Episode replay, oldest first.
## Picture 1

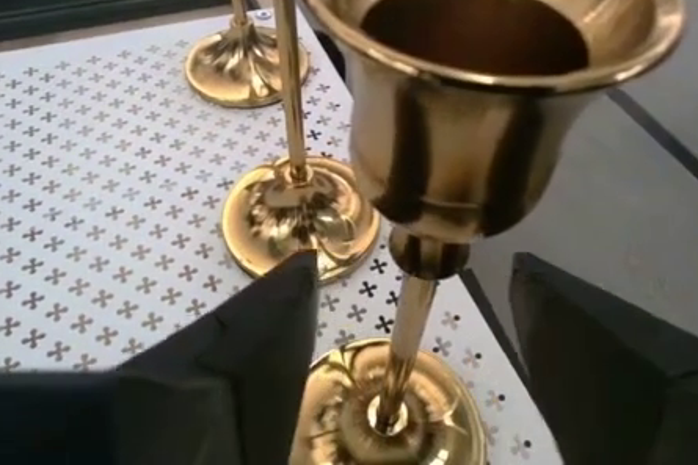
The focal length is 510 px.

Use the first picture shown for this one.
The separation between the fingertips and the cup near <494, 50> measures 5.8 centimetres.
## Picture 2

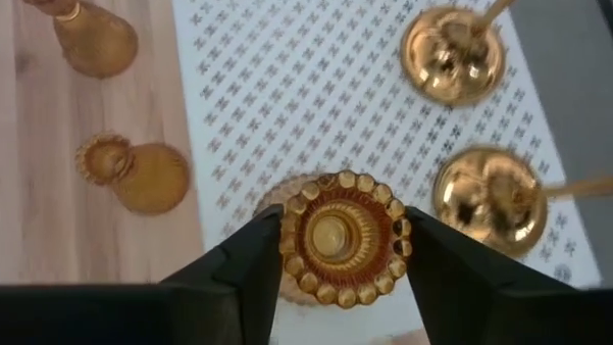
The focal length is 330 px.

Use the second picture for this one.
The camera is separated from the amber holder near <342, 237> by 9.9 centimetres.
